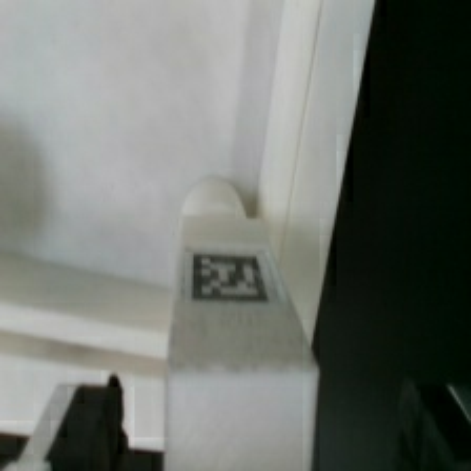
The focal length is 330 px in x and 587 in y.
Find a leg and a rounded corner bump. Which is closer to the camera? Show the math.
Leg: pixel (232, 347), depth ≈ 7.1 cm
Rounded corner bump: pixel (217, 200), depth ≈ 14.1 cm
Compare the depths: 7.1 < 14.1
Answer: leg
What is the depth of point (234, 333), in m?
0.075
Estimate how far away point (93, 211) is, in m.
0.148
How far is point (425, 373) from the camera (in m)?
0.201
